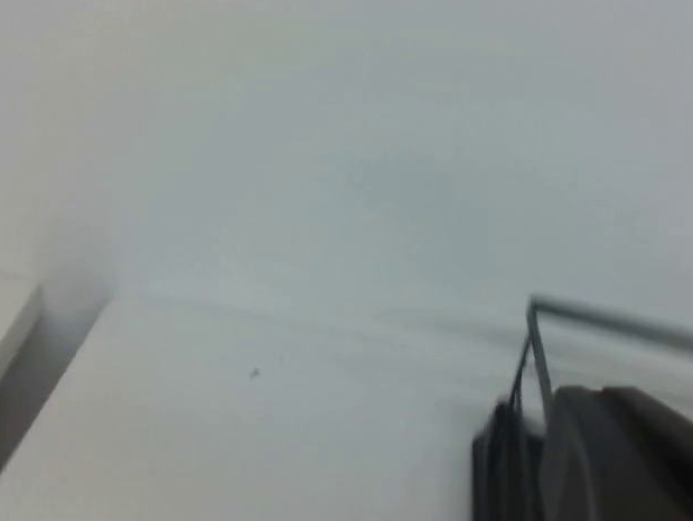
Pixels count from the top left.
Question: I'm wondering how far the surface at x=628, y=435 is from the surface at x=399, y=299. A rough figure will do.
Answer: 56 centimetres

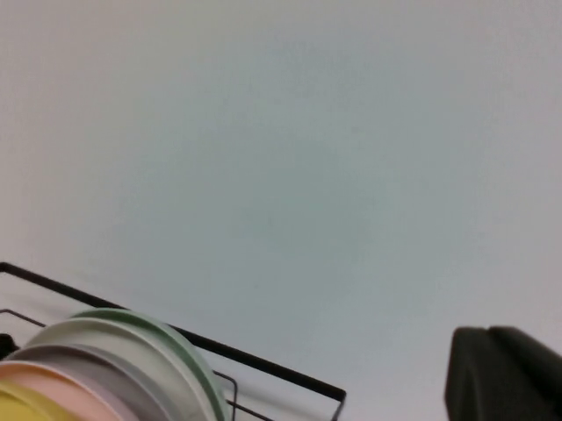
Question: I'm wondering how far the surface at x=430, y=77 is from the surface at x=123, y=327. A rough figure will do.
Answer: 25 centimetres

